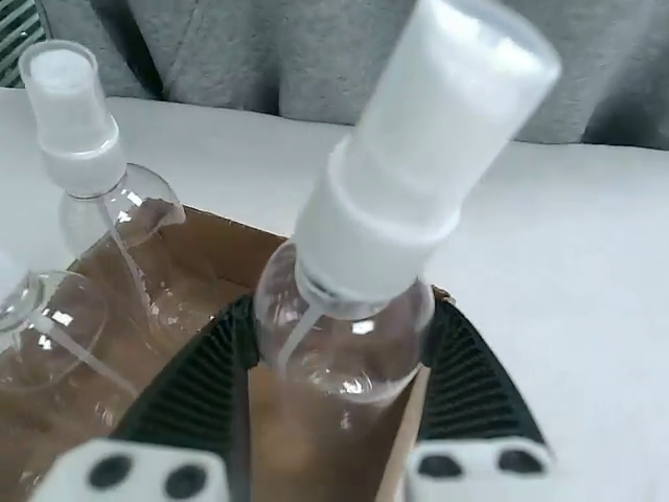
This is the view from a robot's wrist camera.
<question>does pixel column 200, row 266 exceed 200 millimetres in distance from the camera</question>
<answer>yep</answer>
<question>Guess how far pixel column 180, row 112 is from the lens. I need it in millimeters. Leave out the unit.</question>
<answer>347</answer>
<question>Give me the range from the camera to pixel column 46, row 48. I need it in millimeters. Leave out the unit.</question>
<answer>124</answer>
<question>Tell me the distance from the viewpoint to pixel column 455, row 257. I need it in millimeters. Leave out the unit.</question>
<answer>264</answer>
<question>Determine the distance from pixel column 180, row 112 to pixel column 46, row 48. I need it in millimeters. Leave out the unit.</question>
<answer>231</answer>
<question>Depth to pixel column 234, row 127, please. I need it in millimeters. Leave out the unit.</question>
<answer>337</answer>
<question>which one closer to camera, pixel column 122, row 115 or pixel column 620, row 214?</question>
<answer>pixel column 620, row 214</answer>
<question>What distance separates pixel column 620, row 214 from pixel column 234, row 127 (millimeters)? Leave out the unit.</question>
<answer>257</answer>
